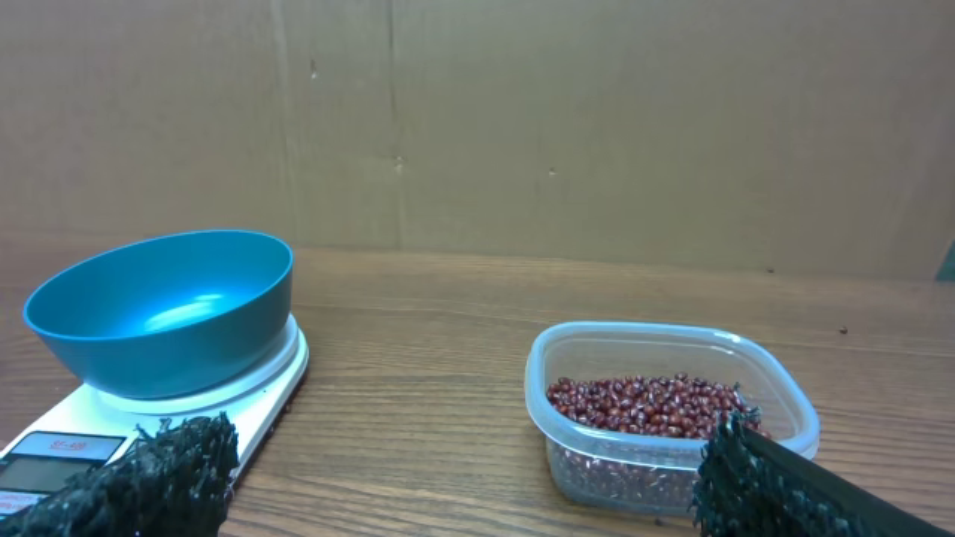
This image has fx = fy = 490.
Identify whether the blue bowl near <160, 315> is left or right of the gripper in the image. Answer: left
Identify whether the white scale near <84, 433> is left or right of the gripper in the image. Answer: left
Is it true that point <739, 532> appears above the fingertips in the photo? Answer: no
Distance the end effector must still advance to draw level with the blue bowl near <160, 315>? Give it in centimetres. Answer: 27.6
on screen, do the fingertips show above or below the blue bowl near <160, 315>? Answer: below
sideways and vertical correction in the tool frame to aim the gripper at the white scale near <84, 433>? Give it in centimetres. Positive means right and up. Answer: -25.8, -16.1
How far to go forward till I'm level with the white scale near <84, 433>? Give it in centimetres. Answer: 16.9
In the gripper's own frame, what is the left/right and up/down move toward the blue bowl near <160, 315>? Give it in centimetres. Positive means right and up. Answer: -26.4, -13.4
